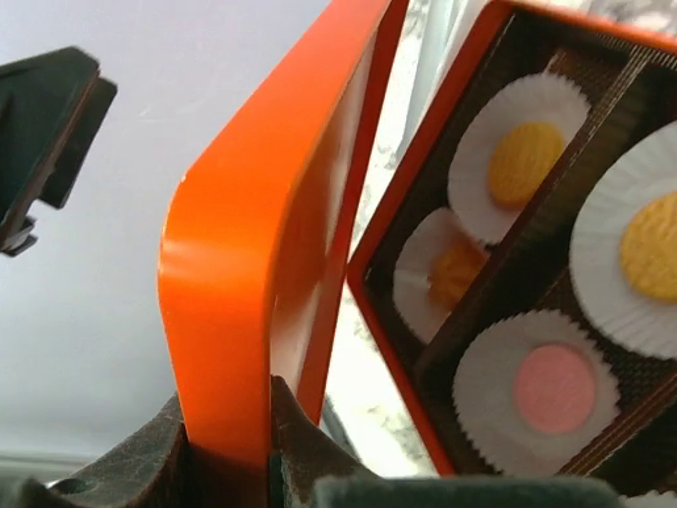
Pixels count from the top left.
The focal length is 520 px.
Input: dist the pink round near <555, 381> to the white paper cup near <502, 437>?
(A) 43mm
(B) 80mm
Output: (A) 43mm
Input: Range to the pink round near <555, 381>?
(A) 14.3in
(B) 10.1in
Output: (B) 10.1in
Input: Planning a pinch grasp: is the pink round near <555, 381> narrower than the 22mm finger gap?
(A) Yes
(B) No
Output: (B) No
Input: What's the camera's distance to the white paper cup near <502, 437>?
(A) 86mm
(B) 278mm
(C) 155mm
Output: (B) 278mm
